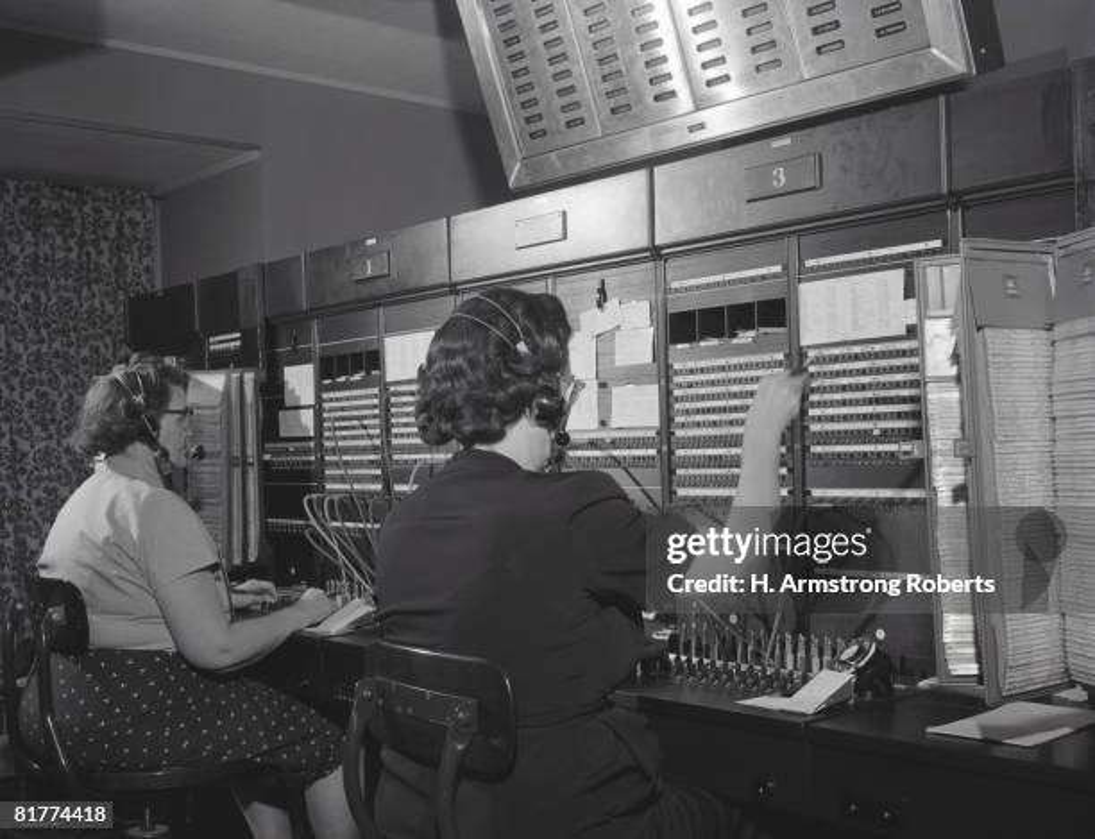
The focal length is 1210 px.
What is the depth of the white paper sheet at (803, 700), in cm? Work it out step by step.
Endpoints: (754, 708), (851, 672)
Physical size: about 18.4 cm
Apparent size = sqrt((851 - 754)^2 + (708 - 672)^2) = 103 px
Depth = focal length * physical size / apparent size = 1210 * 18.4 / 103 = 216.2 cm
